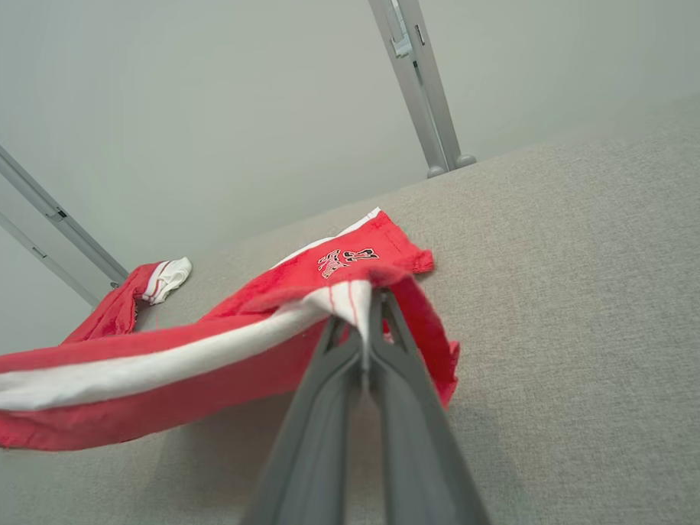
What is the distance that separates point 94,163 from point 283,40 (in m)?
0.592

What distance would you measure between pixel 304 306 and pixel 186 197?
37.97 inches

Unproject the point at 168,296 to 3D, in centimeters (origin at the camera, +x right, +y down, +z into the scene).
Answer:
(-27.6, 5.3, 56.9)

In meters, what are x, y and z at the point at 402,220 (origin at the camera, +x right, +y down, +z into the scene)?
(0.062, -0.049, 0.442)

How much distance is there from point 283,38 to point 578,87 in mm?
568

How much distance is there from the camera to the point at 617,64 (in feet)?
2.193

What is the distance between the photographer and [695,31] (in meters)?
0.618

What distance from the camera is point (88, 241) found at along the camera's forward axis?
1.102 meters

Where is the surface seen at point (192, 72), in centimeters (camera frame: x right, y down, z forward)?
(-32.6, -39.2, 77.1)

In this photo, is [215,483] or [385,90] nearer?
[215,483]

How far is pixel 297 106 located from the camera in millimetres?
789

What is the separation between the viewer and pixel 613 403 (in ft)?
0.684

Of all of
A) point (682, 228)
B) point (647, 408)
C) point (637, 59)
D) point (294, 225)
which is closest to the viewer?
point (647, 408)

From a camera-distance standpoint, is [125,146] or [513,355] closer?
[513,355]

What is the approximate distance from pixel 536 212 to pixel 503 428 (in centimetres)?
21.3

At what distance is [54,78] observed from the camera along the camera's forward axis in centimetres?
80.9

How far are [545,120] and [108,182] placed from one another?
1049 mm

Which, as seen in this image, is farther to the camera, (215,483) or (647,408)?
(215,483)

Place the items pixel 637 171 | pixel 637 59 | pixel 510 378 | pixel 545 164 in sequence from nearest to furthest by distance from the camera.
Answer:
pixel 510 378 → pixel 637 171 → pixel 545 164 → pixel 637 59

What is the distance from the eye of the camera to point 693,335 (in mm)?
215

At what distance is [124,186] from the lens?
97.1 cm

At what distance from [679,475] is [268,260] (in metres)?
0.448

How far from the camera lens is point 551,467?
0.201 meters
